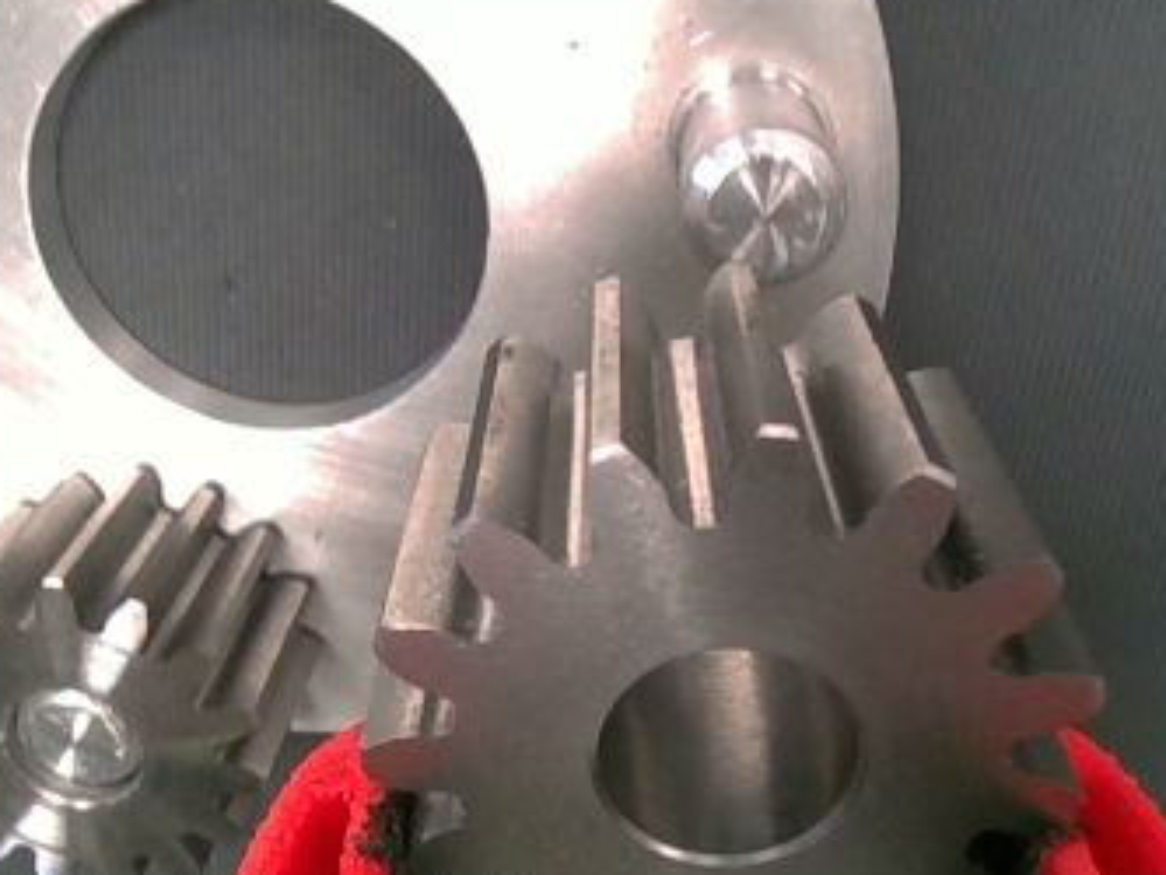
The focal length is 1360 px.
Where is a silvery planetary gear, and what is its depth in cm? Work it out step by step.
Position in the image: (698, 701)
Edge pixels: (416, 861), (952, 478)
Size in the image = √((952 − 416)² + (861 − 478)²) = 659 px
Actual size ≈ 3.8 cm
Depth = focal length × actual size / size in the image = 1360 × 3.8 / 659 = 7.8 cm
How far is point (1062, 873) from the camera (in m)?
0.075
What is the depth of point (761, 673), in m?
0.086
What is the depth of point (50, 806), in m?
0.147
